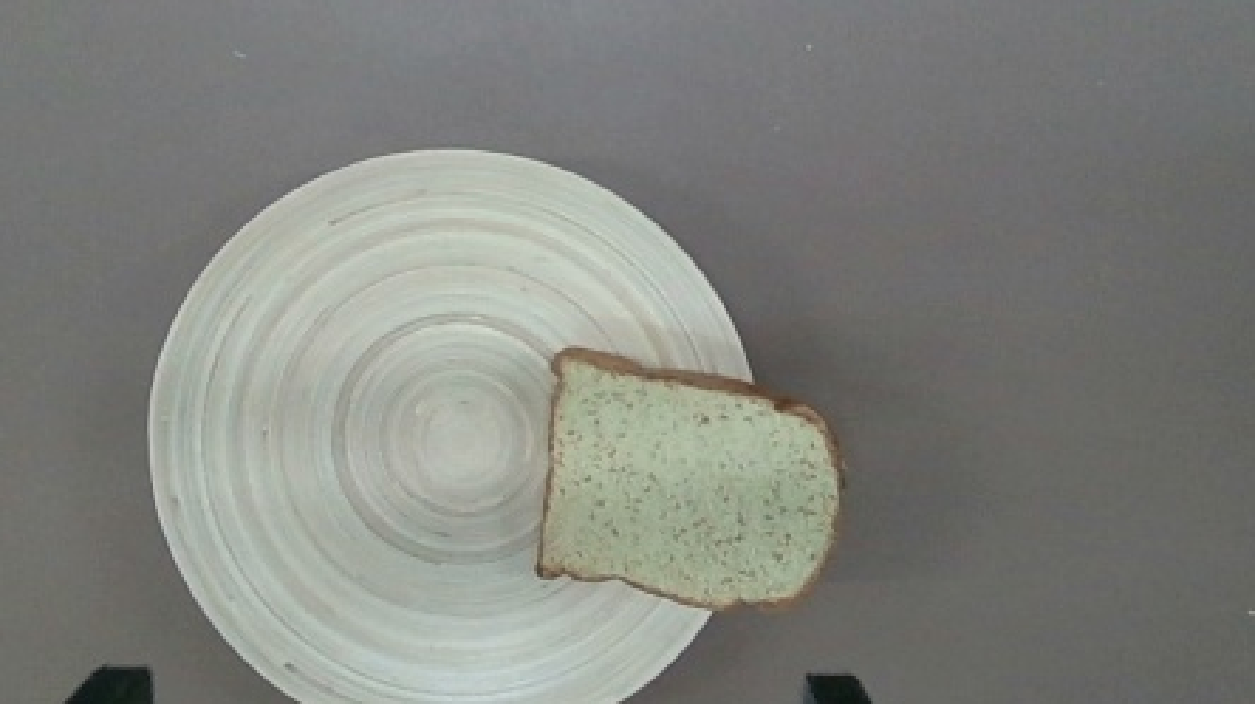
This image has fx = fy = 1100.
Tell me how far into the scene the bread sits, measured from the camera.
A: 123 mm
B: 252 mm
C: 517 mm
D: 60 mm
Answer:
C: 517 mm
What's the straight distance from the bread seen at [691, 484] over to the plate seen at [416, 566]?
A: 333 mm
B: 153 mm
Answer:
B: 153 mm
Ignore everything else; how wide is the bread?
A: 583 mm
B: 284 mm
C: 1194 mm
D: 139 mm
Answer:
D: 139 mm
